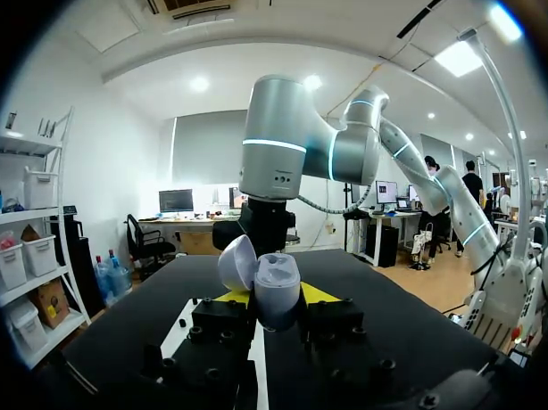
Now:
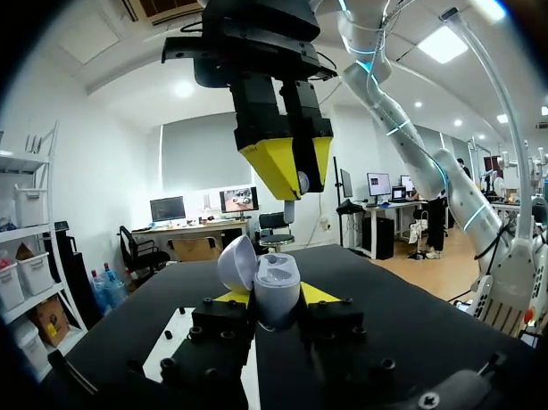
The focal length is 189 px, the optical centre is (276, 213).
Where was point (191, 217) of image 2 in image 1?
[199, 211]
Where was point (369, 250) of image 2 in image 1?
[371, 257]
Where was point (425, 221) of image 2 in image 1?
[429, 233]
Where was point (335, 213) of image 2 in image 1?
[341, 218]
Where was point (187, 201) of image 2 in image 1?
[196, 195]
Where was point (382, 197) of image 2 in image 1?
[389, 205]
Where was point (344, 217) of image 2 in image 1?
[349, 222]
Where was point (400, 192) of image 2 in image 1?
[405, 203]
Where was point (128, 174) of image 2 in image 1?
[138, 163]
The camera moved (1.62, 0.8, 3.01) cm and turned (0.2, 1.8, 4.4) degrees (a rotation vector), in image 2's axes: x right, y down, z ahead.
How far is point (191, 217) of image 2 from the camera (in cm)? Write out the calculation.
Match in image 1: (199, 211)
Lens distortion: too large to triangulate
Depth ~ 274.1 cm
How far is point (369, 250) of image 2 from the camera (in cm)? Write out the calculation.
Match in image 1: (371, 257)
Lens distortion: too large to triangulate
Depth ~ 243.1 cm
